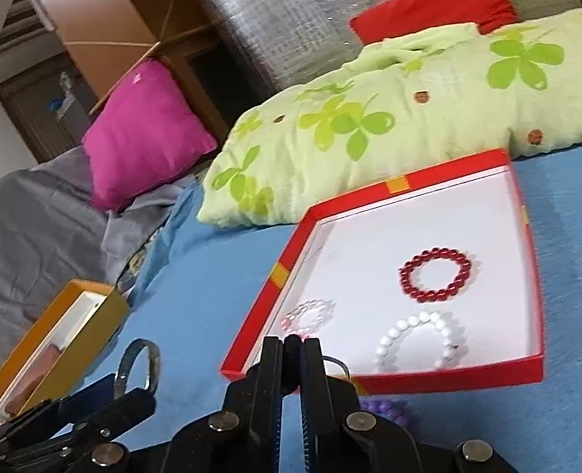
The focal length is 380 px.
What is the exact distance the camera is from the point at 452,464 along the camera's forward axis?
0.066m

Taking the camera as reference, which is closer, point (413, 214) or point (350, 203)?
point (413, 214)

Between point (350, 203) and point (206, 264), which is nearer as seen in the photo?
point (350, 203)

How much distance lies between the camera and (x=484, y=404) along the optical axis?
7.83 inches

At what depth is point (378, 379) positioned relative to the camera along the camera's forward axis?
0.766 ft

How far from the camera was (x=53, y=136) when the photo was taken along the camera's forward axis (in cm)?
392.7

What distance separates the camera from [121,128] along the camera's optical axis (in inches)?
36.78

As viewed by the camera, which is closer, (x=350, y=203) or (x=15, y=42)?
(x=350, y=203)

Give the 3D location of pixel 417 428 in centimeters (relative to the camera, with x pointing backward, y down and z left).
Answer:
(-21.2, 12.4, -8.3)

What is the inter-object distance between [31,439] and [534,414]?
0.327 m

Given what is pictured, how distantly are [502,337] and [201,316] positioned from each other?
38.1 centimetres

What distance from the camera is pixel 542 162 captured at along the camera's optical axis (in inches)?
13.70

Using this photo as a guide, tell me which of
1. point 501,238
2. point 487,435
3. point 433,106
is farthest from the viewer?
point 433,106

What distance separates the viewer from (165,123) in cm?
90.7

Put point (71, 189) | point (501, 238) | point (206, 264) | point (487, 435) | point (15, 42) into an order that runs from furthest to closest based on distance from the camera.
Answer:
point (15, 42) → point (71, 189) → point (206, 264) → point (501, 238) → point (487, 435)

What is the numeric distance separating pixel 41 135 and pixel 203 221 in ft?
14.746

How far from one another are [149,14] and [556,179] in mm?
1114

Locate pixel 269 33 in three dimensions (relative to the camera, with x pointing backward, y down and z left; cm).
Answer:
(-102.8, -62.0, 6.5)

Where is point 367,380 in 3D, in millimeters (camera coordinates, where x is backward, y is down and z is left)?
(-239, 97, -52)

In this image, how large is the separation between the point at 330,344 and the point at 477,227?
17.7 cm

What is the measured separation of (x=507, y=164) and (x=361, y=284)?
213mm

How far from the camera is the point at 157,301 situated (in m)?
0.616

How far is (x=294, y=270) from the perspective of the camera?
44.5 cm
